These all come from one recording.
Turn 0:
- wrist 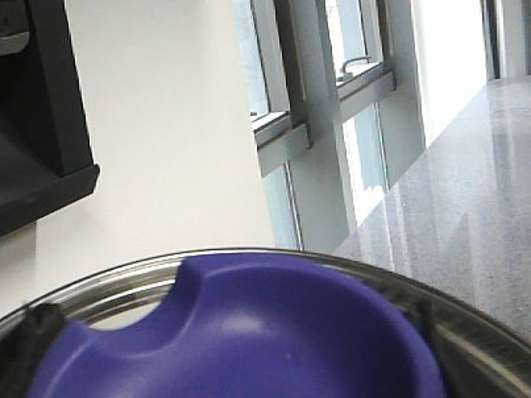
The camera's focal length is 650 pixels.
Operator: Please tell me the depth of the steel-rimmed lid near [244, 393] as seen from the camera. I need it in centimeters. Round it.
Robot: 11
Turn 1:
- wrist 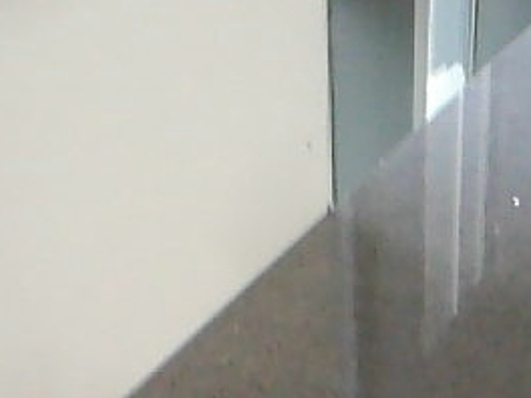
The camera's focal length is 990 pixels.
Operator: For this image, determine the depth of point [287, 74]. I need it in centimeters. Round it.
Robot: 70
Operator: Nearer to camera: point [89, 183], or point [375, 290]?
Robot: point [89, 183]
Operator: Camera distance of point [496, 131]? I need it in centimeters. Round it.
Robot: 96
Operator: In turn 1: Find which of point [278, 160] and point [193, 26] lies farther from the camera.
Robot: point [278, 160]
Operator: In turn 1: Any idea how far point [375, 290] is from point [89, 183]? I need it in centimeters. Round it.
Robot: 25
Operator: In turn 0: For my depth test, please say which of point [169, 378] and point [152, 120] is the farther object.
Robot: point [152, 120]
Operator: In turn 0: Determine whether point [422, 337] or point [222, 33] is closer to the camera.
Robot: point [422, 337]
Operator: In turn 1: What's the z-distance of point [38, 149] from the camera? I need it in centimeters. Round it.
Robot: 47
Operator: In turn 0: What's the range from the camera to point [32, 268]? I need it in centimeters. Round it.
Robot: 52
